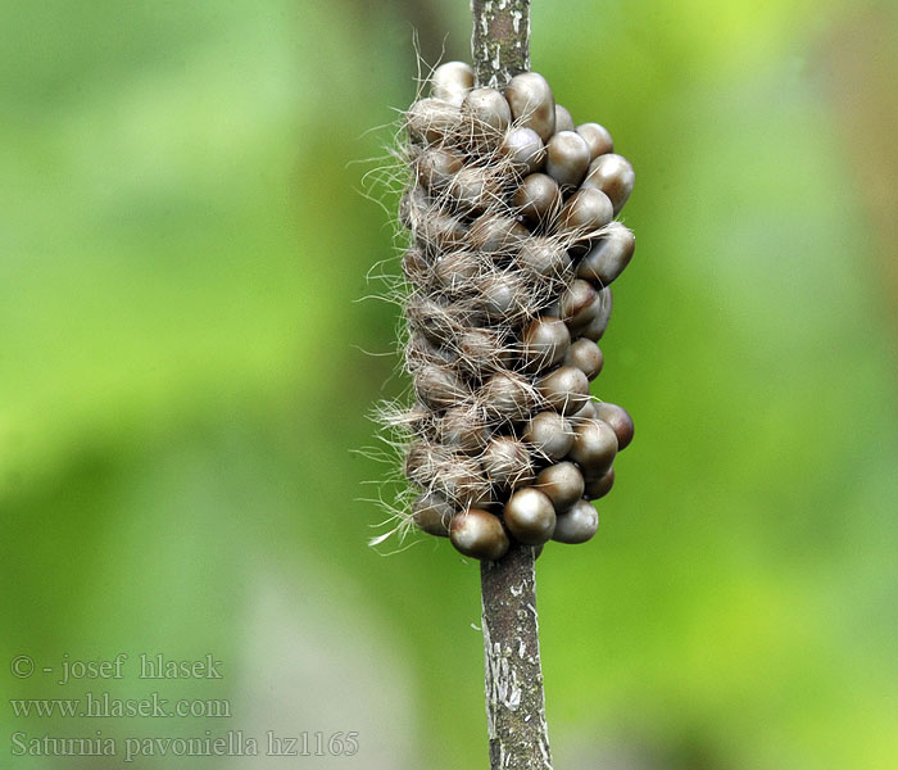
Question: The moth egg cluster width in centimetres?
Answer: 0.6 cm

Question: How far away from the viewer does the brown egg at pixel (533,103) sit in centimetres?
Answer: 4.3 cm

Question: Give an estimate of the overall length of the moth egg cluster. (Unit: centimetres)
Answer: 1.3 cm

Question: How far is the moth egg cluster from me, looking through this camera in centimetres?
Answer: 4.4 cm

